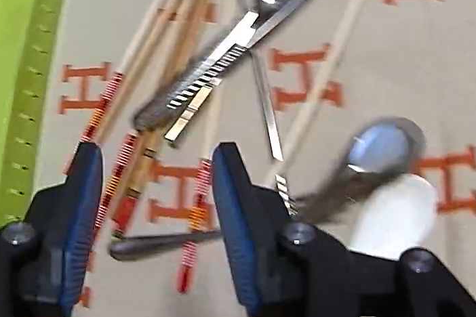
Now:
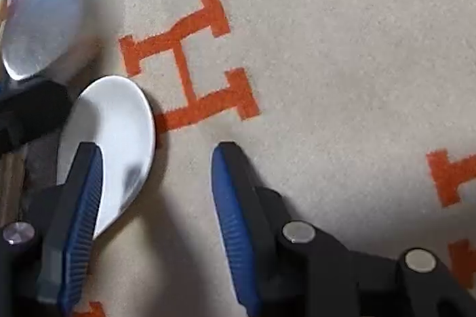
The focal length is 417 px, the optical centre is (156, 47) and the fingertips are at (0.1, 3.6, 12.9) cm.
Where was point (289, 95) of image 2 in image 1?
out of view
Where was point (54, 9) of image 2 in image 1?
[394, 140]
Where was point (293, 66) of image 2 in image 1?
out of view
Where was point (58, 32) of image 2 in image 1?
[396, 154]
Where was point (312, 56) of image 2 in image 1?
out of view
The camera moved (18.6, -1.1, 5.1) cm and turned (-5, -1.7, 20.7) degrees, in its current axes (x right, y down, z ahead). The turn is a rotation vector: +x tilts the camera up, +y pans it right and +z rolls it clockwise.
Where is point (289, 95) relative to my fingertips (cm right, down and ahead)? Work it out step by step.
In image 1: out of view, so can't triangulate
Depth ≈ 12.0 cm
Right of the camera ≈ 4.0 cm
Down from the camera ≈ 1.5 cm
Offset = (right, down, depth) - fingertips = (4.0, 1.5, 12.0) - (0.1, 3.6, 12.9) = (3.9, -2.1, -0.9) cm
Would the fingertips close on that exact spot? no
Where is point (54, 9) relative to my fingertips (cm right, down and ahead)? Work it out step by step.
In image 1: (394, 140)
Lens distortion: too large to triangulate
Depth ≈ 14.8 cm
Right of the camera = (x - centre x) × depth / focal length = (54 - 156) × 14.8 / 417 = -3.6 cm
Down from the camera = (y - centre y) × depth / focal length = (9 - 47) × 14.8 / 417 = -1.3 cm
Offset = (right, down, depth) - fingertips = (-3.6, -1.3, 14.8) - (0.1, 3.6, 12.9) = (-3.7, -4.9, 1.9) cm
Would the fingertips close on that exact spot? no
